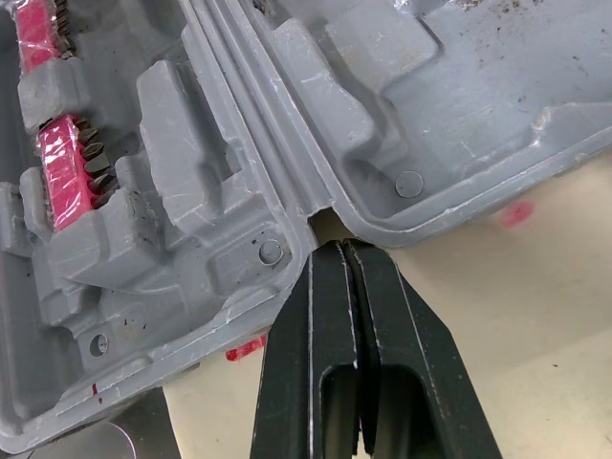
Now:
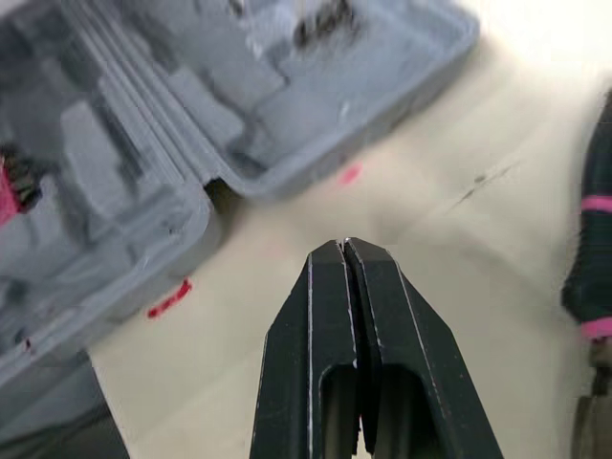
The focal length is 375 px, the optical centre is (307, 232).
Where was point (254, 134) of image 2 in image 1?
[384, 133]
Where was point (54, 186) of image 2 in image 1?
[129, 176]
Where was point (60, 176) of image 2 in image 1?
[136, 159]
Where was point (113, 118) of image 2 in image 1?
[197, 87]
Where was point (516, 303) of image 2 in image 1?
out of view
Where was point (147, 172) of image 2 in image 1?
[235, 172]
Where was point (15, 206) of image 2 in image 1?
[87, 196]
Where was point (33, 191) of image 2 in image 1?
[109, 177]
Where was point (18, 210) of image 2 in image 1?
[90, 204]
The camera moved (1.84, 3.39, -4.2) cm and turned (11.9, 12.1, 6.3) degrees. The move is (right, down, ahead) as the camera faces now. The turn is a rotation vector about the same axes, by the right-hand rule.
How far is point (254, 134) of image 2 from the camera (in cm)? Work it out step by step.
In image 1: (384, 133)
Lens distortion: small
Corrected for the turn = (384, 133) rotated by (-11.9, -12.1, -6.3) degrees = (296, 211)
Disparity in y = 211 - 134 = 77 px
Pixels from centre = 211 - 232 = -21 px
Depth = (focal length * move down - pixels from centre * move ahead) / disparity = (375 * 3.39 - (-21) * (-4.2)) / 77 = (1271.25 - 88.2) / 77 = 1183.05 / 77 = 15.4 cm
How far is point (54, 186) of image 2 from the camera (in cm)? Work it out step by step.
In image 1: (129, 176)
Lens distortion: small
Corrected for the turn = (129, 176) rotated by (-11.9, -12.1, -6.3) degrees = (19, 279)
Disparity in y = 279 - 186 = 93 px
Pixels from centre = 279 - 232 = 47 px
Depth = (focal length * move down - pixels from centre * move ahead) / disparity = (375 * 3.39 - 47 * (-4.2)) / 93 = (1271.25 - (-197.4)) / 93 = 1468.65 / 93 = 15.8 cm
